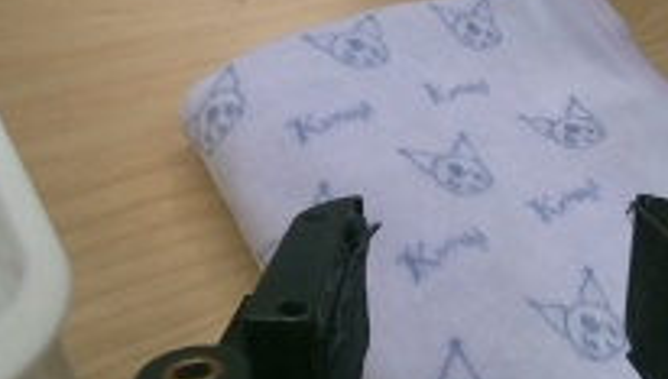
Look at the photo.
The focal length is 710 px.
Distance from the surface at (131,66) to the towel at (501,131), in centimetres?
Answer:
It's about 14.4 cm.
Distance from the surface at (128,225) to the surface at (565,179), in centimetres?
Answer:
It's about 13.6 cm.
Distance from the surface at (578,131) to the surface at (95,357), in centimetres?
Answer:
It's about 16.4 cm.
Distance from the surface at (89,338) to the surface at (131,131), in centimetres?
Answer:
It's about 8.4 cm.
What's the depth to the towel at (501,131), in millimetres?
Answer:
The camera is 228 mm from the towel at (501,131).
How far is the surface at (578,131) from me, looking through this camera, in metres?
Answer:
0.232 m from the camera.
